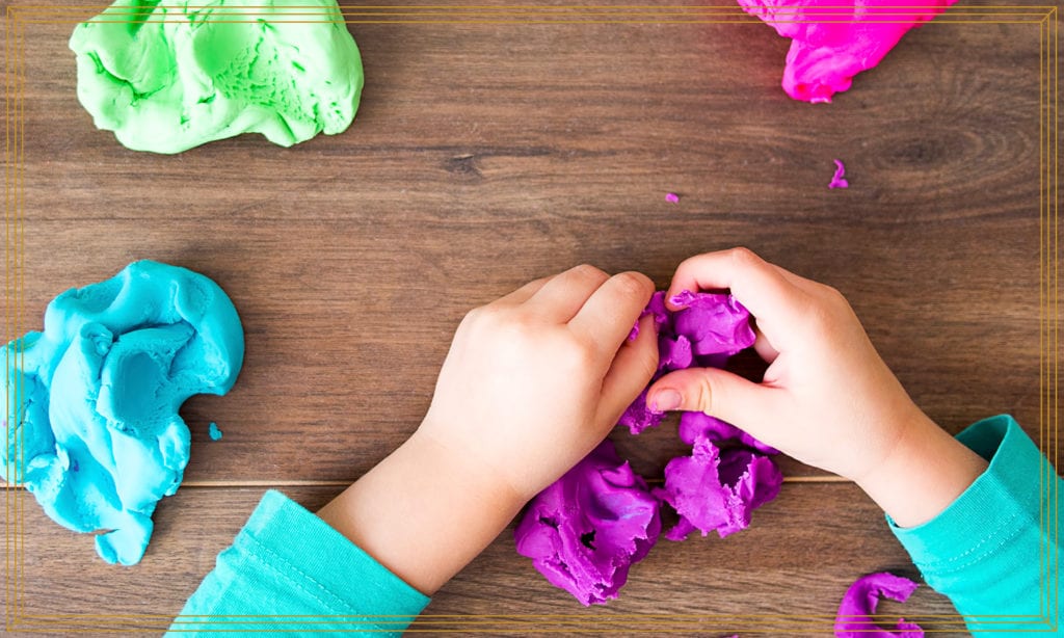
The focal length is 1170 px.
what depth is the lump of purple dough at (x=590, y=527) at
~44.0 centimeters
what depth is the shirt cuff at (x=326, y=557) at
~41.8 centimeters
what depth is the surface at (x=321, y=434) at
~45.4 centimeters
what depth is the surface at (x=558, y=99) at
~46.1 centimeters
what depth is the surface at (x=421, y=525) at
~42.3 centimeters
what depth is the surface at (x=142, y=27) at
~43.5 centimeters
